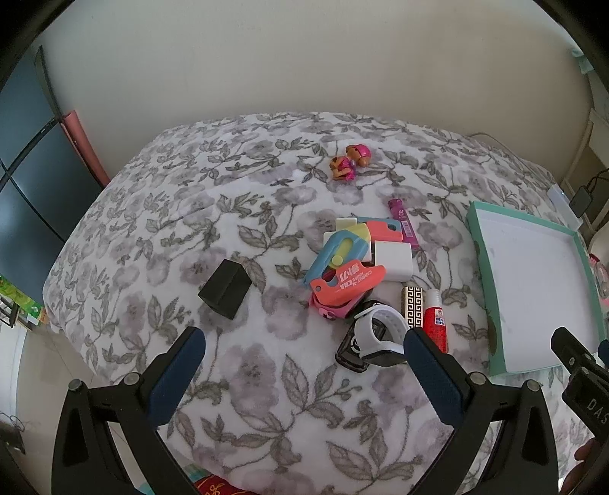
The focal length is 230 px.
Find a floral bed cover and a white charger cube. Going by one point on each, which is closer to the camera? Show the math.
Floral bed cover: at (269, 413), depth: about 18.9 cm
White charger cube: at (394, 256), depth: about 23.7 cm
Comparison: 18.9 < 23.7
Answer: floral bed cover
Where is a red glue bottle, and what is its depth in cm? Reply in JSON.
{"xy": [434, 325], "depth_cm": 19.7}
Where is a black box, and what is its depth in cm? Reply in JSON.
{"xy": [223, 293], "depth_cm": 22.4}
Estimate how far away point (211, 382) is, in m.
0.211
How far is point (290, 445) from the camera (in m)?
0.170
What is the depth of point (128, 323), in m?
0.257
